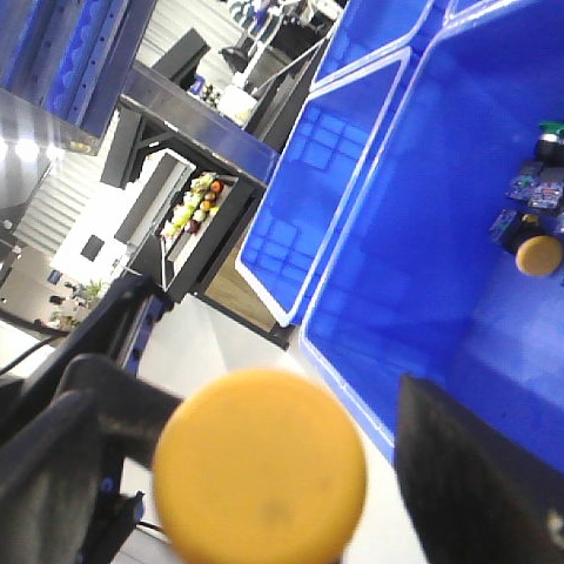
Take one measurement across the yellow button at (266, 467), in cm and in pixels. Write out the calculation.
Physical size ≈ 3.6 cm
Edges: (153, 467), (364, 467)
Size in the image = 364 - 153 = 211 px
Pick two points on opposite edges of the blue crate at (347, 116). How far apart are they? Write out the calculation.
Physical size ≈ 32.3 cm
Edges: (263, 299), (369, 66)
Size in the image = √((369 - 263)² + (299 - 66)²) = 256 px
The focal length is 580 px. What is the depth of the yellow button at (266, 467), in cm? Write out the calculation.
Depth = focal length × physical size / size in the image = 580 × 3.6 / 211 = 9.9 cm
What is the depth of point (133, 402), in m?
0.169
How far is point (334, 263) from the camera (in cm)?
56.5
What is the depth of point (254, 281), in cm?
88.0
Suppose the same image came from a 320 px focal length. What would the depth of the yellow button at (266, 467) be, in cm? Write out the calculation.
Depth = focal length × physical size / size in the image = 320 × 3.6 / 211 = 5.5 cm
